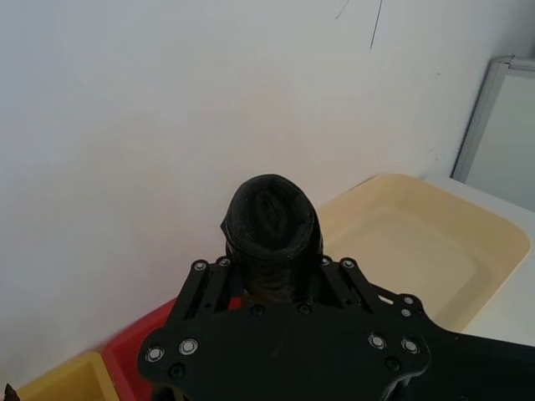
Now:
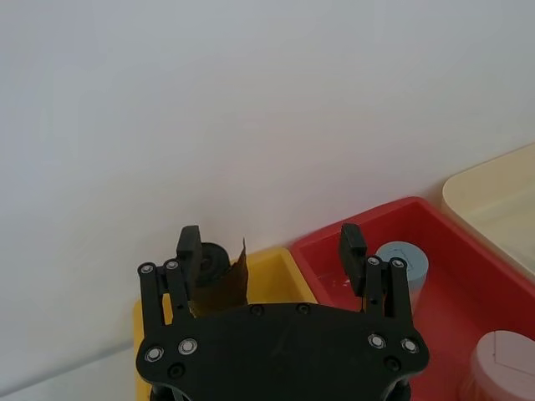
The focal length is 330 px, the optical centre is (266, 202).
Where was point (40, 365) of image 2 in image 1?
out of view
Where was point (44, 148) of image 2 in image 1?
out of view
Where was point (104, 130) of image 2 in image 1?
out of view
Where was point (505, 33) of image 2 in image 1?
[298, 124]
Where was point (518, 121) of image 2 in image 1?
[328, 187]
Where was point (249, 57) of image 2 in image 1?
[14, 175]
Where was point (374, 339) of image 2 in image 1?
on the gripper
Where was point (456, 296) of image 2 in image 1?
hidden
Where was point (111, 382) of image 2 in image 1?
out of view
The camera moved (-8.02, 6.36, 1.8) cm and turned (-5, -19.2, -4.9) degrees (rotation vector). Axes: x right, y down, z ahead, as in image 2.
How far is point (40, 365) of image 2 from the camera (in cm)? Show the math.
Match in image 1: out of view, so can't triangulate
Depth by eye ≈ 34.0 cm
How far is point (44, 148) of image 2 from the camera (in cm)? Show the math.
Match in image 1: out of view, so can't triangulate
Depth by eye ≈ 23.4 cm
